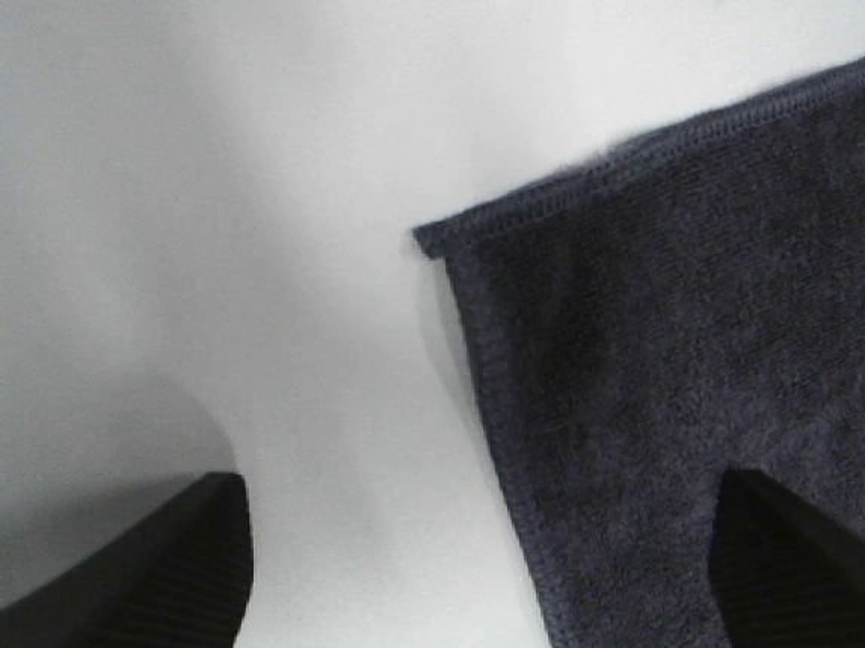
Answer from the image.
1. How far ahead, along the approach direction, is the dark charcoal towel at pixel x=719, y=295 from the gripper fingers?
~2.2 in.
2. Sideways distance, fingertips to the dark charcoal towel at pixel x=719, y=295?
Right by 2.1 in.
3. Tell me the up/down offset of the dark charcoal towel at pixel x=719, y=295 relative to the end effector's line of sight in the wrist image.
Up by 0.8 in.
